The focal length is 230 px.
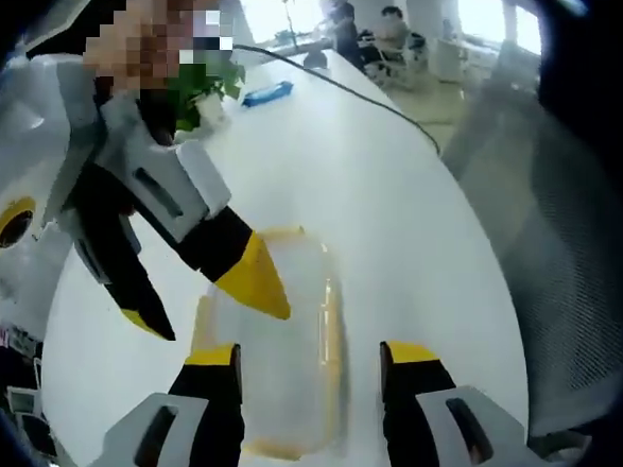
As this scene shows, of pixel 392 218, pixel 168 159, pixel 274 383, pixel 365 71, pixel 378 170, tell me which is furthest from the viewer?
pixel 365 71

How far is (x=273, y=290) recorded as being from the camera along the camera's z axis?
0.100m

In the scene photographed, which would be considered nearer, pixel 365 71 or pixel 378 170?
pixel 378 170

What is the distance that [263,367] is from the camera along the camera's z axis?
0.196 meters

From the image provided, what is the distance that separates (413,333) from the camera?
18.7 cm

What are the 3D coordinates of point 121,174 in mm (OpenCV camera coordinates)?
(-74, -23, 62)

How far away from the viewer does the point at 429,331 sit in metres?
0.184

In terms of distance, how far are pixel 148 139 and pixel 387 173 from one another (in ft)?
1.051

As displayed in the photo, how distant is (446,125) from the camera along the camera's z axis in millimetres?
1783

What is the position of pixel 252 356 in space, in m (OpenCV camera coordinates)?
(-0.062, 0.128, 0.205)

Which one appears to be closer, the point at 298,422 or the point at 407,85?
the point at 298,422

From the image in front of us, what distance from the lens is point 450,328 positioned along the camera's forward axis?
0.588 ft

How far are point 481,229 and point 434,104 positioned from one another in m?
2.728

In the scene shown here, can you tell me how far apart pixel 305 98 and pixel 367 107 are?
22.1cm

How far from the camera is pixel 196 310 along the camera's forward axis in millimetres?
249

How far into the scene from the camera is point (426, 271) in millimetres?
222

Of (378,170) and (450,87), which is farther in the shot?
(450,87)

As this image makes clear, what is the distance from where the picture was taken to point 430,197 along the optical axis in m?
0.279

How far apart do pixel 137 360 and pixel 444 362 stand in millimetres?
389

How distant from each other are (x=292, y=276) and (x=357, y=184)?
0.165m

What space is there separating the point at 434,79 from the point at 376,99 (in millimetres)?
3512

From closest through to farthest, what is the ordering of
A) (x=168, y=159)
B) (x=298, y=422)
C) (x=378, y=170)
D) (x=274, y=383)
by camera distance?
1. (x=168, y=159)
2. (x=298, y=422)
3. (x=274, y=383)
4. (x=378, y=170)

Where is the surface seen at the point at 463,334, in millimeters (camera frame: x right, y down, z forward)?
(153, 100, 171)
